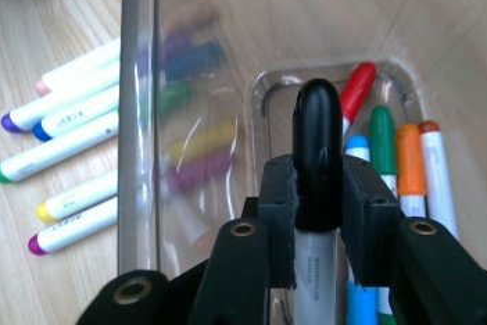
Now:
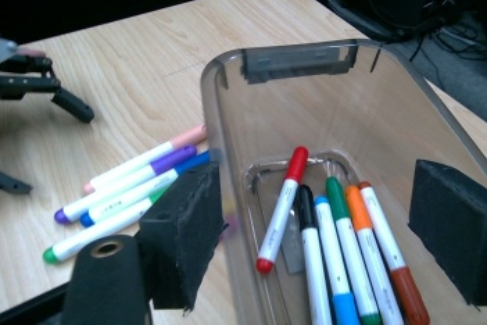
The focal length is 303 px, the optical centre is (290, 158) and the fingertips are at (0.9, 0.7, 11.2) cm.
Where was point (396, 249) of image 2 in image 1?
[453, 231]
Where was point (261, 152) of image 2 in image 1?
[283, 52]
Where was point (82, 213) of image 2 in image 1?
[35, 122]
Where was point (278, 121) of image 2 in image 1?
[317, 3]
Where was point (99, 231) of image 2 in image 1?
[57, 149]
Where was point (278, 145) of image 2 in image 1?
[309, 42]
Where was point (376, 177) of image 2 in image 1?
[450, 111]
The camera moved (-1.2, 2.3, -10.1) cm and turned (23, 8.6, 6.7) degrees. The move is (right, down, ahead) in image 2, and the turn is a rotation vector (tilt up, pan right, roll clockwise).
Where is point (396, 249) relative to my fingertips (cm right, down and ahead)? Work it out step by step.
Same point in image 1: (453, 231)
Lens distortion: small
Corrected for the turn = (453, 231) rotated by (-23, -8.6, -6.7) degrees = (437, 349)
Parallax in y = 349 − 249 = 100 px
Pixels from centre = 349 − 158 = 191 px
Depth = (focal length × move down − pixels from centre × move ahead) / parallax = (303 × 2.3 − 191 × (-10.1)) / 100 = (696.9 − (-1929.1)) / 100 = 2626 / 100 = 26.3 cm
Right of the camera = (x − centre x) × depth / focal length = (396 − 290) × 26.3 / 303 = 9.2 cm
Down from the camera = (y − centre y) × depth / focal length = (249 − 158) × 26.3 / 303 = 7.9 cm
Offset = (right, down, depth) − fingertips = (9.2, 7.9, 26.3) − (0.9, 0.7, 11.2) = (8.3, 7.2, 15.1) cm
If I closed now, would that point be between the fingertips? no
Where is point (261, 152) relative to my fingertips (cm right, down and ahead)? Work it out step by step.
Same point in image 1: (283, 52)
Lens distortion: small
Corrected for the turn = (283, 52) rotated by (-23, -8.6, -6.7) degrees = (233, 181)
Parallax in y = 181 − 152 = 29 px
Pixels from centre = 181 − 158 = 23 px
Depth = (focal length × move down − pixels from centre × move ahead) / parallax = (303 × 2.3 − 23 × (-10.1)) / 29 = (696.9 − (-232.3)) / 29 = 929.2 / 29 = 32.0 cm
Right of the camera = (x − centre x) × depth / focal length = (261 − 290) × 32.0 / 303 = -3.1 cm
Down from the camera = (y − centre y) × depth / focal length = (152 − 158) × 32.0 / 303 = -0.6 cm
Offset = (right, down, depth) − fingertips = (-3.1, -0.6, 32.0) − (0.9, 0.7, 11.2) = (-4.0, -1.3, 20.8) cm
If I closed now, would that point be between the fingertips? no
